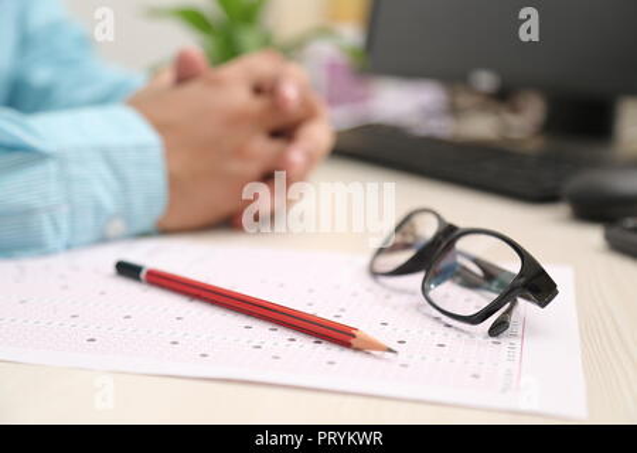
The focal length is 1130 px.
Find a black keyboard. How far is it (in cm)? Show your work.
Location: (466, 162)
Edges: (339, 142), (596, 164)
Size in pixels = sqrt((596 - 339)^2 + (164 - 142)^2) = 258 px
Physical size ≈ 24.5 cm
Depth = focal length * physical size / size in pixels = 1130 * 24.5 / 258 = 107.3 cm
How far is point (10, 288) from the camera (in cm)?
74.6
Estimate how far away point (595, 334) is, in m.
0.68
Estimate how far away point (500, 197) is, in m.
0.99
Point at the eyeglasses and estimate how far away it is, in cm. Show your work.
Location: (465, 269)
Edges: (385, 241), (552, 299)
Size in pixels = sqrt((552 - 385)^2 + (299 - 241)^2) = 177 px
Physical size ≈ 11.6 cm
Depth = focal length * physical size / size in pixels = 1130 * 11.6 / 177 = 74.1 cm
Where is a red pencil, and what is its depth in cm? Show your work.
Location: (254, 306)
Edges: (115, 266), (395, 351)
Size in pixels = sqrt((395 - 115)^2 + (351 - 266)^2) = 293 px
Physical size ≈ 17.9 cm
Depth = focal length * physical size / size in pixels = 1130 * 17.9 / 293 = 69.0 cm
